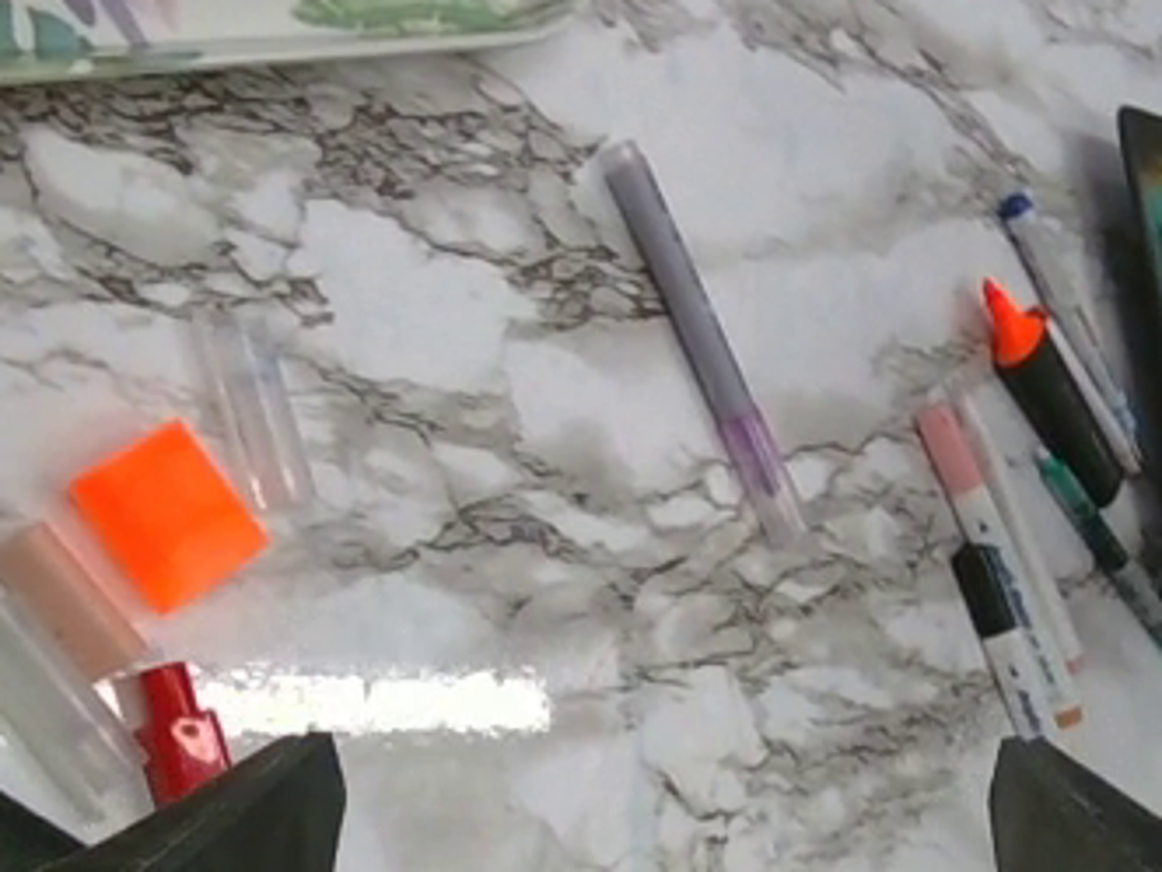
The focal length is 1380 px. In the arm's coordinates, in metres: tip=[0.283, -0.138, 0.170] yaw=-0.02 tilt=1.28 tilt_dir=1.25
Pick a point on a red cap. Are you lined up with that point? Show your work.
Red cap: at (180, 737)
Spot straight below the gripper: (119, 861)
Error right in the image: about 0.005 m
Error up in the image: about 0.023 m
Image right, in the arm's axes = (cos(yaw), sin(yaw)) = (cos(-0.02), sin(-0.02)) = (1.000, -0.020)
Image up, in the arm's axes = (-sin(yaw), cos(yaw)) = (0.020, 1.000)
Move = error right * image right + error up * image up = 0.005 * (1.000, -0.020) + 0.023 * (0.020, 1.000) = (0.005, 0.023) m
Target = tip + move = (0.283, -0.138) + (0.005, 0.023) = (0.288, -0.115) m
Distance to move = sqrt(0.005^2 + 0.023^2) = 0.024 m
Lined up (within 0.02 m)? 0.024 >= 0.02, so no
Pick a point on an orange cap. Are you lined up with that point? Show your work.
Orange cap: at (159, 506)
Spot straight below the gripper: (119, 861)
Error right in the image: about -0.005 m (measured in the arm's xy plane; from this camera angle, the point appears right of the landing spot)
Error up in the image: about 0.066 m
Image right, in the arm's axes = (cos(yaw), sin(yaw)) = (cos(-0.02), sin(-0.02)) = (1.000, -0.020)
Image up, in the arm's axes = (-sin(yaw), cos(yaw)) = (0.020, 1.000)
Move = error right * image right + error up * image up = -0.005 * (1.000, -0.020) + 0.066 * (0.020, 1.000) = (-0.004, 0.066) m
Target = tip + move = (0.283, -0.138) + (-0.004, 0.066) = (0.279, -0.072) m
Distance to move = sqrt((-0.004)^2 + 0.066^2) = 0.066 m
Lined up (within 0.02 m)? 0.066 >= 0.02, so no
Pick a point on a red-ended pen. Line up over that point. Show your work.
Red-ended pen: at (1030, 365)
Spot straight below the gripper: (119, 861)
Error right in the image: about 0.292 m
Error up in the image: about 0.190 m
Image right, in the arm's axes = (cos(yaw), sin(yaw)) = (cos(-0.02), sin(-0.02)) = (1.000, -0.020)
Image up, in the arm's axes = (-sin(yaw), cos(yaw)) = (0.020, 1.000)
Move = error right * image right + error up * image up = 0.292 * (1.000, -0.020) + 0.190 * (0.020, 1.000) = (0.296, 0.184) m
Target = tip + move = (0.283, -0.138) + (0.296, 0.184) = (0.579, 0.046) m
Distance to move = sqrt(0.296^2 + 0.184^2) = 0.349 m
Already lined up (within 0.02 m)? 0.349 >= 0.02, so no
